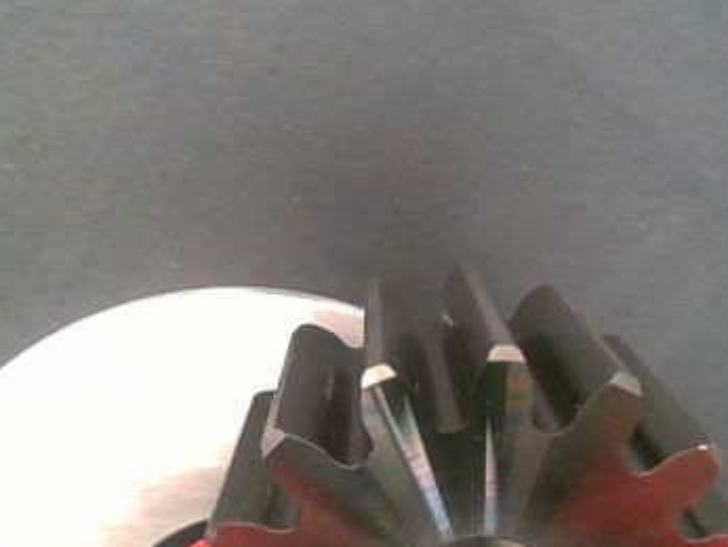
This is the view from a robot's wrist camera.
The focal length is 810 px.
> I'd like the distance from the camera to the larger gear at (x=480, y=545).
72 mm.
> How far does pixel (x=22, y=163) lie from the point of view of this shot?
153 mm.
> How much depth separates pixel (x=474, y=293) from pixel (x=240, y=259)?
77 mm.
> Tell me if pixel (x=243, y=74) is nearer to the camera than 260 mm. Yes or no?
Yes.
